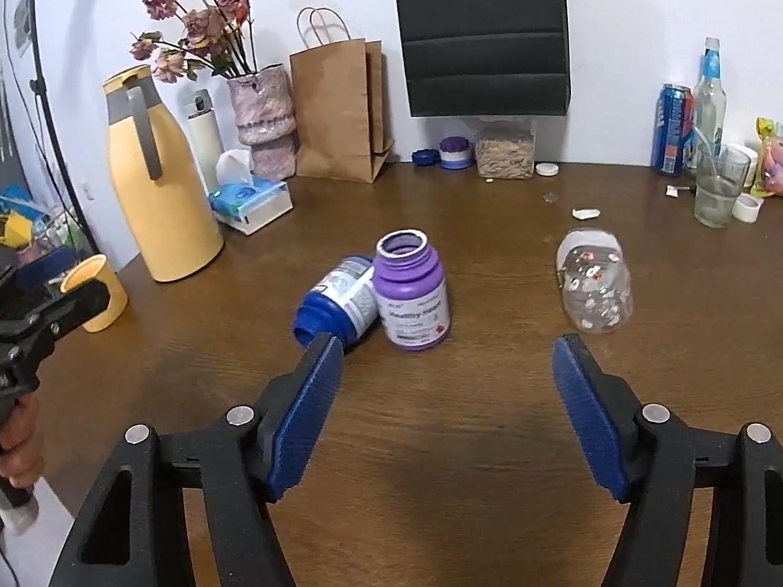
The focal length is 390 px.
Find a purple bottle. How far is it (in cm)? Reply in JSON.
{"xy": [410, 287], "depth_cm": 30.8}
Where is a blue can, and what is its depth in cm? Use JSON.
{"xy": [674, 109], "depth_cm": 55.8}
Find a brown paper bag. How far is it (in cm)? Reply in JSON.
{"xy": [337, 81], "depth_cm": 64.1}
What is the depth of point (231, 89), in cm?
64.4
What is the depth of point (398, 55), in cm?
66.3
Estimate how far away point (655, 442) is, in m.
0.06
